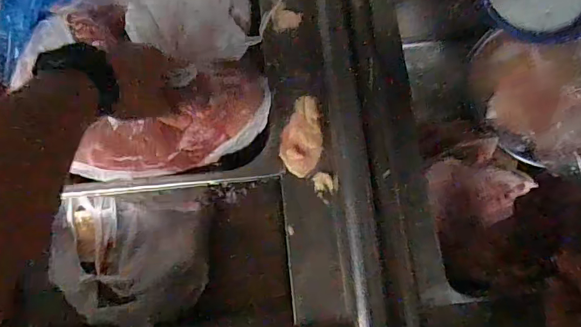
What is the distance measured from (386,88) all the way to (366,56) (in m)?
0.05

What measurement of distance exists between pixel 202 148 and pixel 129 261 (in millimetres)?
305

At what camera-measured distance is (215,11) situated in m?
0.59

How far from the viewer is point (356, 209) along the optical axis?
48.3cm

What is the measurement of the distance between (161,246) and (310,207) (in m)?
0.32

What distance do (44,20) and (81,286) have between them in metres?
0.40

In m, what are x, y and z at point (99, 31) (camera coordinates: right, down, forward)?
(-0.244, -0.169, 0.548)

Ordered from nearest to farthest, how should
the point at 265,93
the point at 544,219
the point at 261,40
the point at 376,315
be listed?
the point at 376,315 → the point at 265,93 → the point at 261,40 → the point at 544,219

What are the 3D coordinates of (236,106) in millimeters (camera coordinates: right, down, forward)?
(-64, -67, 504)

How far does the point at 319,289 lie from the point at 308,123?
201mm

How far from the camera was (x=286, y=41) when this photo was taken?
57.8cm

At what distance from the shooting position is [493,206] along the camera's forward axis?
70.1 centimetres

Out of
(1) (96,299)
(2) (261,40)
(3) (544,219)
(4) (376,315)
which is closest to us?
(4) (376,315)

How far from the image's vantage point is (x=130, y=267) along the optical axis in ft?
2.35

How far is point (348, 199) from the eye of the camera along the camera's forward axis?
487 mm

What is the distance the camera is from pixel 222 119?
1.660ft

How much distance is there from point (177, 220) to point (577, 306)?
0.57 meters

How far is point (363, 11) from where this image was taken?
57.5 cm

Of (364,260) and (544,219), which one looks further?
(544,219)

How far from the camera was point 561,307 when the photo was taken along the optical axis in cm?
46.0

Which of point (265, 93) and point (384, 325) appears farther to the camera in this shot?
point (265, 93)

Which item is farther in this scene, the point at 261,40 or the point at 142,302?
the point at 142,302

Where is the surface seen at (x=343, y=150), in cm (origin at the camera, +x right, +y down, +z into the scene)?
(6.2, -1.6, 49.4)
